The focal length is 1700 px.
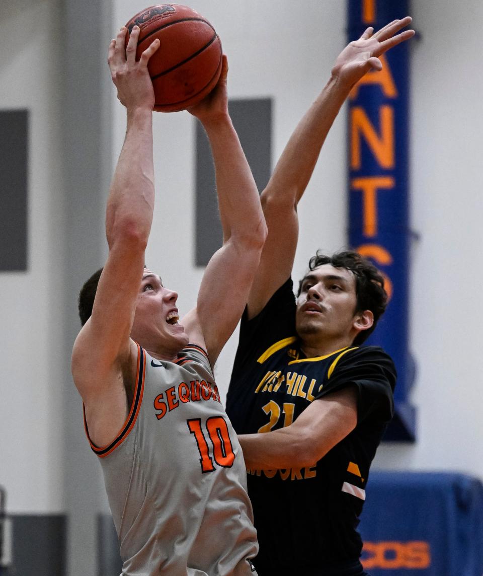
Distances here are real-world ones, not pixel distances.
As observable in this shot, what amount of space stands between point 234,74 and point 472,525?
4201 mm

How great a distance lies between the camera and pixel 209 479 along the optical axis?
458 cm

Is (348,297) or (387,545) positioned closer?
(348,297)

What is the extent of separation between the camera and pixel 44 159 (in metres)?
13.8

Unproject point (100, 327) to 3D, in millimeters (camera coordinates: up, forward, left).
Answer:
(-98, 4289, 355)

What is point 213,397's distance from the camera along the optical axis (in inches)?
197

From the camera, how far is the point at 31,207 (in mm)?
13773

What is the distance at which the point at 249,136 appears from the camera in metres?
13.4

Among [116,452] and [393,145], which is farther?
[393,145]

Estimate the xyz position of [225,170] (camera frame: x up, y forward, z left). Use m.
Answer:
(0.38, 5.47, 0.05)

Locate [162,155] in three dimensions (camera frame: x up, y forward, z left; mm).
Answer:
(1059, 13664, 636)

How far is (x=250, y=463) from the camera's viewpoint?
17.1 feet

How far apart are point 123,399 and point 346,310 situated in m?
1.83

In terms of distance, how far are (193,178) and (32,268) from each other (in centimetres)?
148

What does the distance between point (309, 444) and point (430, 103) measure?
8.14 m

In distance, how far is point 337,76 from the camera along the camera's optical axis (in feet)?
20.1

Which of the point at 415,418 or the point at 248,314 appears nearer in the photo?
the point at 248,314

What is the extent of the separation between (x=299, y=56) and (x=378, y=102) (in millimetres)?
1053

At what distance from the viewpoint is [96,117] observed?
13.3m

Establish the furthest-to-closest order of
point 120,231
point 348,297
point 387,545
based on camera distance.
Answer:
point 387,545
point 348,297
point 120,231

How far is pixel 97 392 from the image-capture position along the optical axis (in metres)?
4.43

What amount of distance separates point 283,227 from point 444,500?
225 inches

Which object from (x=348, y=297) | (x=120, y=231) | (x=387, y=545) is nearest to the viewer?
(x=120, y=231)
